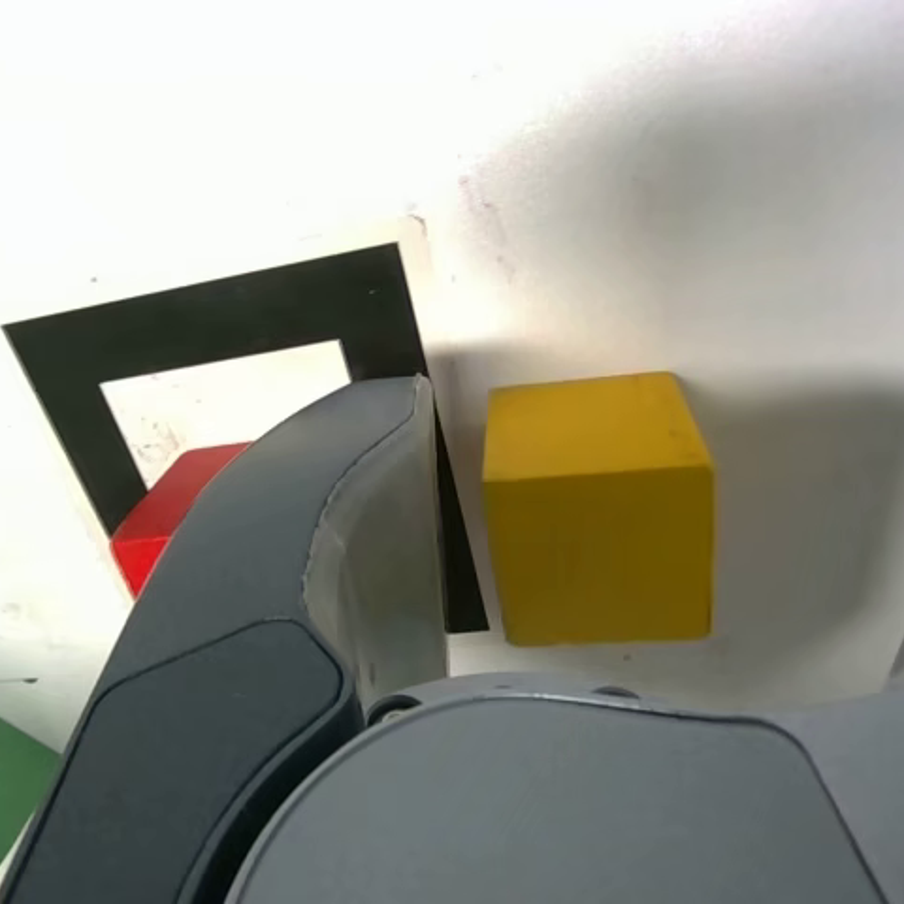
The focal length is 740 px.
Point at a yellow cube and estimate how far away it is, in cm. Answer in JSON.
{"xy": [597, 505], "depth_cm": 12.6}
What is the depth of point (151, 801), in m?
0.061
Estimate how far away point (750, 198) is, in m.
0.141
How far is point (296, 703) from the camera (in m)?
0.068
